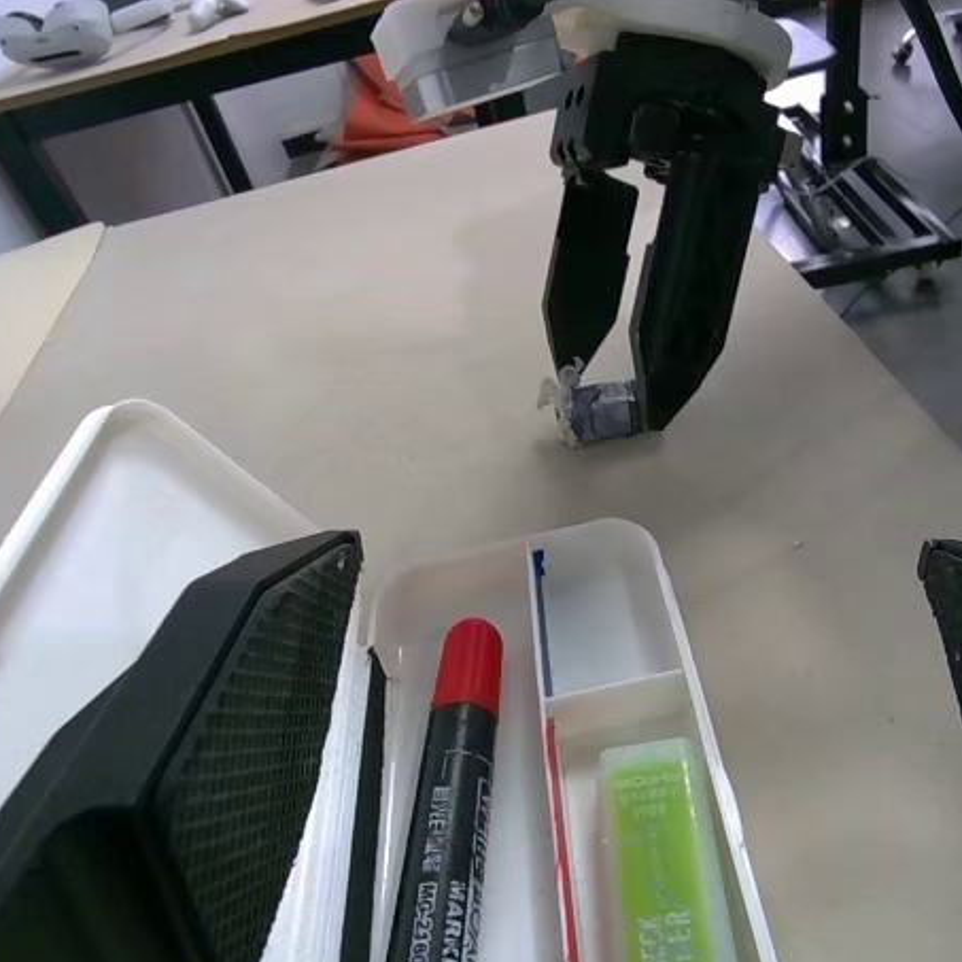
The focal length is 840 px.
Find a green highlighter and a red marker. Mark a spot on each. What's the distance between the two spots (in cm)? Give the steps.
Green highlighter: at (676, 941), depth: about 16.0 cm
Red marker: at (434, 933), depth: about 17.1 cm
Offset in the image plane: about 4.9 cm
Depth offset = 17.1 - 16.0 = 1.1 cm
Total distance = sqrt(offset in the image plane^2 + depth offset^2) = sqrt(4.9^2 + 1.1^2) = 5.0 cm
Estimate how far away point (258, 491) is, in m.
0.213
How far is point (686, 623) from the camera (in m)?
0.239
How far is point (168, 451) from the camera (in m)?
0.194
